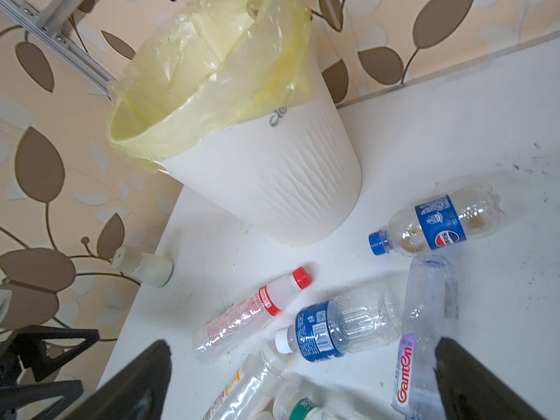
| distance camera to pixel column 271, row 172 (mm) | 316 |
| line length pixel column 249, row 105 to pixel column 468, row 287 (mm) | 314 |
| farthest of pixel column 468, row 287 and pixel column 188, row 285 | pixel column 188, row 285 |
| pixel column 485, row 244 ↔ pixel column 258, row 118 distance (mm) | 306 |
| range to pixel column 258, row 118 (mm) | 265 |
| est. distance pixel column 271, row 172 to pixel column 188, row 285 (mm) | 391 |
